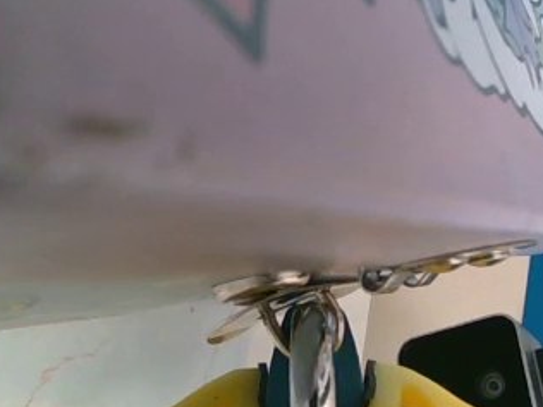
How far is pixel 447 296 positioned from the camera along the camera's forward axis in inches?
23.48

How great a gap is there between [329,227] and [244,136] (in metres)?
0.019

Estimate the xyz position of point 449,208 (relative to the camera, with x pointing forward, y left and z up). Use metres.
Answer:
(0.090, -0.024, -0.001)

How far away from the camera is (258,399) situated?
0.280 feet

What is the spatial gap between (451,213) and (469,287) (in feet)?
1.728

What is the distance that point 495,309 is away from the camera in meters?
0.582

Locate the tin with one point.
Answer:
[102,60]

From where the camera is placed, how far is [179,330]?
267 millimetres

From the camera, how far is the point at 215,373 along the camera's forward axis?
0.302 m

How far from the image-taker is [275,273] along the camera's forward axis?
0.291 feet

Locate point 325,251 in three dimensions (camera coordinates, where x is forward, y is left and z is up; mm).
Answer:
(85, -7, -6)

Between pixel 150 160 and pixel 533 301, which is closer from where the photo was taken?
pixel 150 160

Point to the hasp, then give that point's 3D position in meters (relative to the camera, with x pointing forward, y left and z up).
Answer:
[282,287], at (0.091, -0.002, -0.011)

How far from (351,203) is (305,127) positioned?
1.0 cm

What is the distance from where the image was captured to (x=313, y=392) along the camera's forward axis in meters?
0.076

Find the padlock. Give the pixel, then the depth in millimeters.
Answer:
(311, 366), 77 millimeters

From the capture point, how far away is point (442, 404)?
8.1 centimetres
